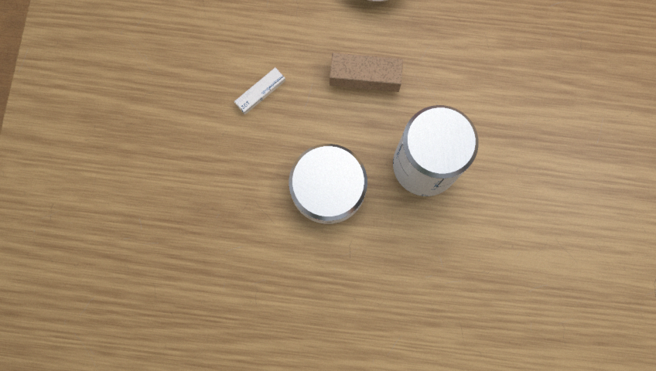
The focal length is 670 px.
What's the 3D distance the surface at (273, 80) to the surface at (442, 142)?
222 mm.
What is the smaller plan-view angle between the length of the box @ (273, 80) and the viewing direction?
48 deg.
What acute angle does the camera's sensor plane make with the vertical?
79 deg.
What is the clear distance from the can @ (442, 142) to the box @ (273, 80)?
151 mm.
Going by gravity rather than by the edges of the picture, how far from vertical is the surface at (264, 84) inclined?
90 deg.
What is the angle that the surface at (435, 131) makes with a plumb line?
90 deg.
